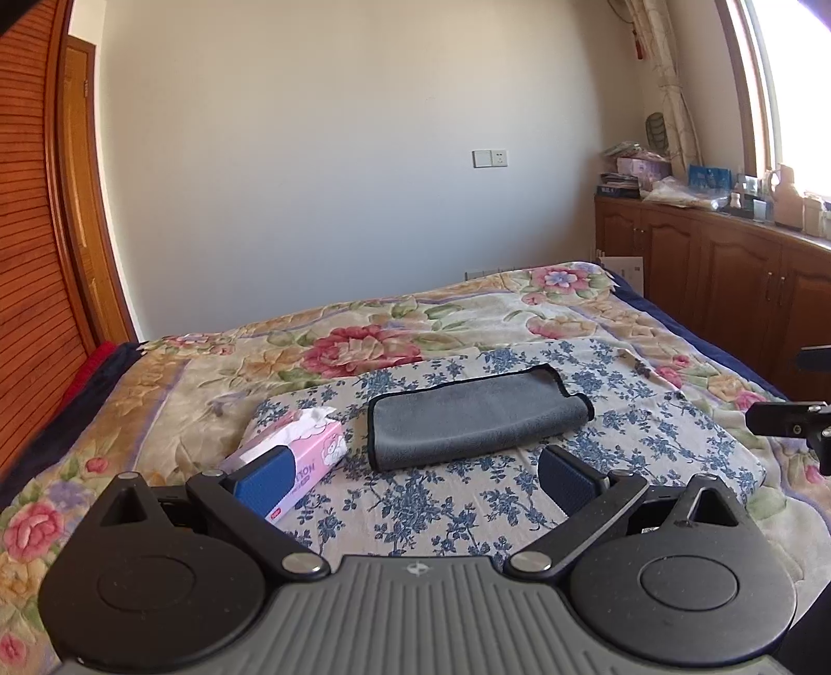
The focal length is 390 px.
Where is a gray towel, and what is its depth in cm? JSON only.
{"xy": [468, 418], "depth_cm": 53.4}
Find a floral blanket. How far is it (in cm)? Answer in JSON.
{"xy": [183, 406], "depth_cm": 66.9}
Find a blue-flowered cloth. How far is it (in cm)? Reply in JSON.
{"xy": [486, 504], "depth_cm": 39.3}
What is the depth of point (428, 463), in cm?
46.1
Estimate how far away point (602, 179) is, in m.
1.74
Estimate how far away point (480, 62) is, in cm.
143.9
